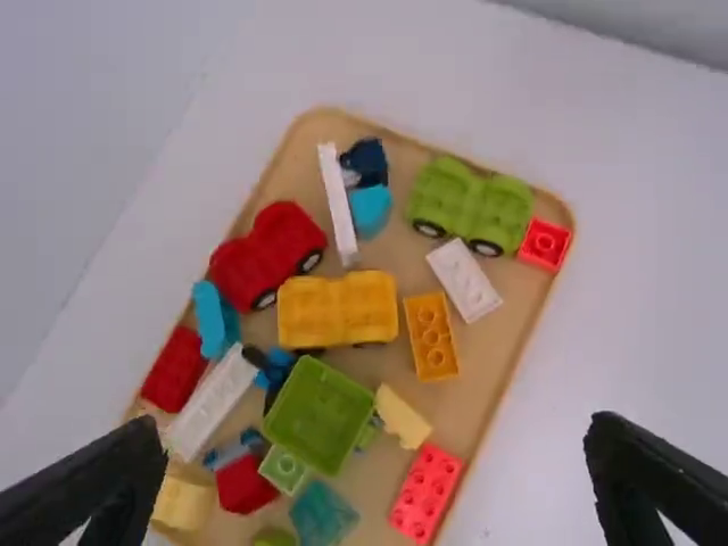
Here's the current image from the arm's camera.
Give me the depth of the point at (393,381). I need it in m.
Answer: 0.355m
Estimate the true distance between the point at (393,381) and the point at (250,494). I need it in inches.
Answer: 5.3in
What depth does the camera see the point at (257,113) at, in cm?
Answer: 43.4cm
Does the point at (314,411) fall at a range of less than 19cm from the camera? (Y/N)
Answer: N
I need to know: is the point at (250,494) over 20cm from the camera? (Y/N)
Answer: Y
